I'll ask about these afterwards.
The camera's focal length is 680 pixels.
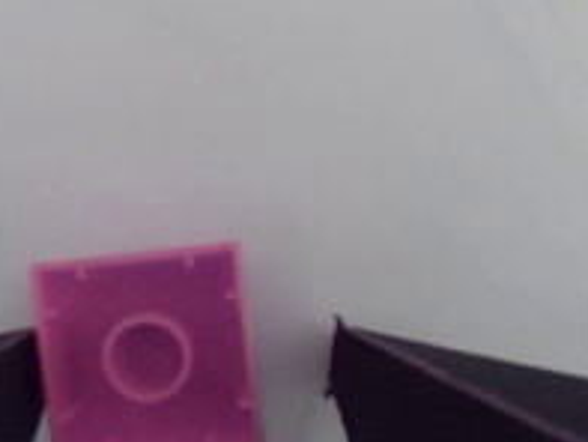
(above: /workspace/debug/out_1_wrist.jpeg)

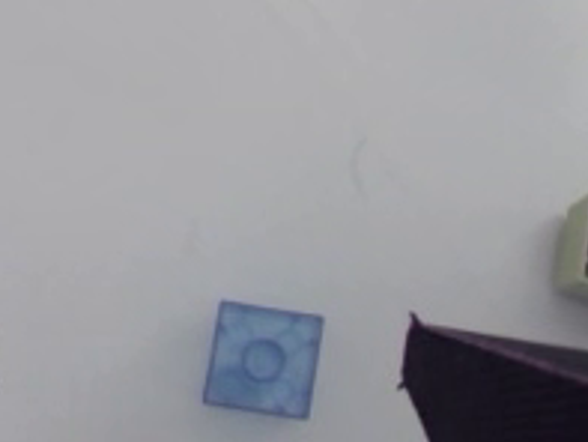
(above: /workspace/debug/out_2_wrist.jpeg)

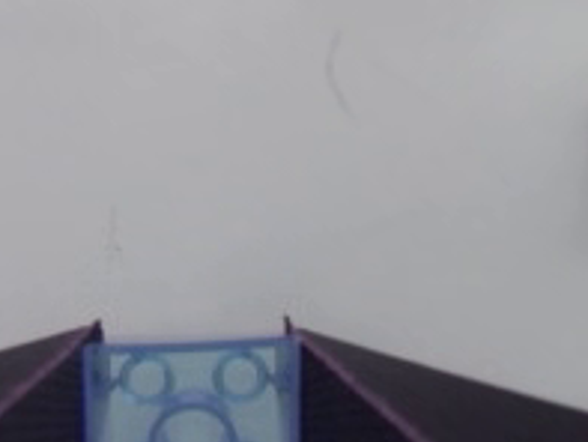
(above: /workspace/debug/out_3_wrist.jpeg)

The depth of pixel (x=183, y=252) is 148 mm.
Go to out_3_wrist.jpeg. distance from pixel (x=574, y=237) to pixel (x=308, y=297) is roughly 65 mm
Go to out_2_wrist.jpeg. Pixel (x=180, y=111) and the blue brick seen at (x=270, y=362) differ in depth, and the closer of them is the blue brick seen at (x=270, y=362).
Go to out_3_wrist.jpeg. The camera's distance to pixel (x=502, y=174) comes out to 154 mm.
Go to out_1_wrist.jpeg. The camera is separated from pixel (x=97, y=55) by 119 mm.
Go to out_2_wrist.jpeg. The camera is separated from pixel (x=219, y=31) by 246 mm.
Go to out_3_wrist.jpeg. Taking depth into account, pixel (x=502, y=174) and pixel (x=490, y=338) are 38 mm apart.
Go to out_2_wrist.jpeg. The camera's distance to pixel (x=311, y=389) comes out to 196 mm.
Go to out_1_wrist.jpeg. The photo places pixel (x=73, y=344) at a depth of 96 mm.
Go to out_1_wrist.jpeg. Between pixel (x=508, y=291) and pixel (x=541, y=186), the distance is 21 mm.
